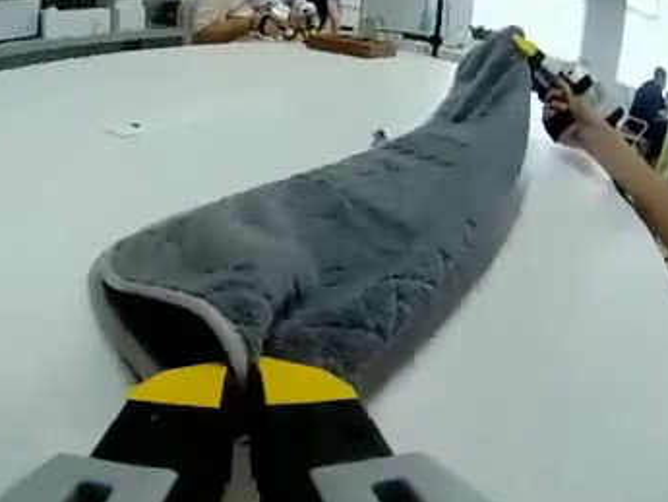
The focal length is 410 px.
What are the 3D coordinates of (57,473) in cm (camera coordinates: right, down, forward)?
(-4.5, 4.3, 5.3)

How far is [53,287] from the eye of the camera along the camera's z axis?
179 mm

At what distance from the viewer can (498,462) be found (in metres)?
0.15

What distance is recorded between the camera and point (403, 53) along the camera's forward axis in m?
1.72

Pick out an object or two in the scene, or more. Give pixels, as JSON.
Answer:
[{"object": "grey towel", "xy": [355, 258]}]

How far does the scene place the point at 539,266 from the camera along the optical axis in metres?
0.29

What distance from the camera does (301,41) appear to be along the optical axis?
1592 mm

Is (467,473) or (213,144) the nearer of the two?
(467,473)

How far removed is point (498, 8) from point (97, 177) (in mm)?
6257

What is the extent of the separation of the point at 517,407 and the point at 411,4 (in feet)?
20.02

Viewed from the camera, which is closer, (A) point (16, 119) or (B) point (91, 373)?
(B) point (91, 373)

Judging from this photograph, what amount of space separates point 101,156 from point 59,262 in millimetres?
173

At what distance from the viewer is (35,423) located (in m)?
0.12

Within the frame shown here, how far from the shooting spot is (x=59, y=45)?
5.265 ft

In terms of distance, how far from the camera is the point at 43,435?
115mm

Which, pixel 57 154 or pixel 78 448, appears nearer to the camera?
pixel 78 448

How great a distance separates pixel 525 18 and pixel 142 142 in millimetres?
6245

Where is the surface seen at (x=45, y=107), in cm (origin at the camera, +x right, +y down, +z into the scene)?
(-38.8, -18.7, 42.9)
